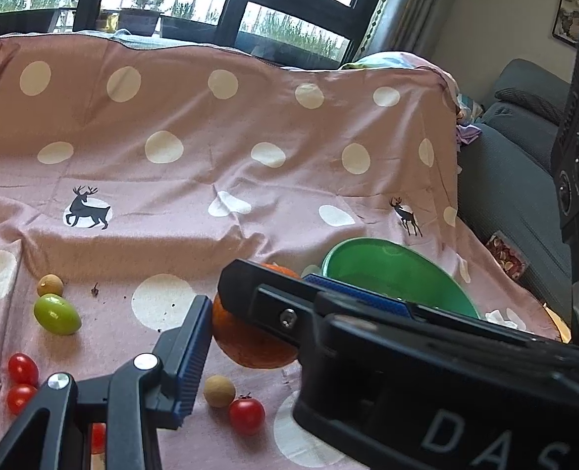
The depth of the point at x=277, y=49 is 124 cm.
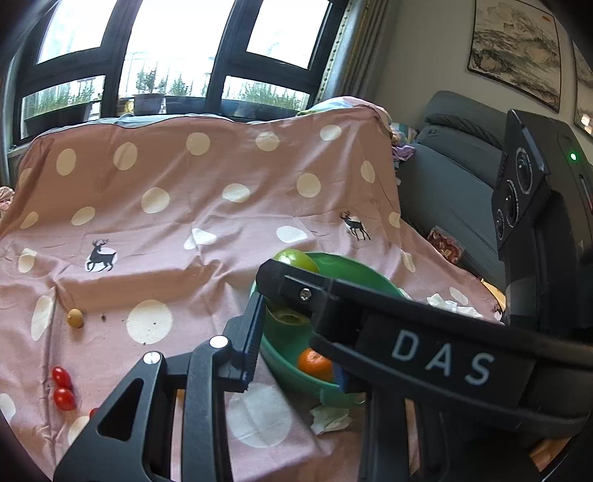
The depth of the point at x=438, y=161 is 73 cm.
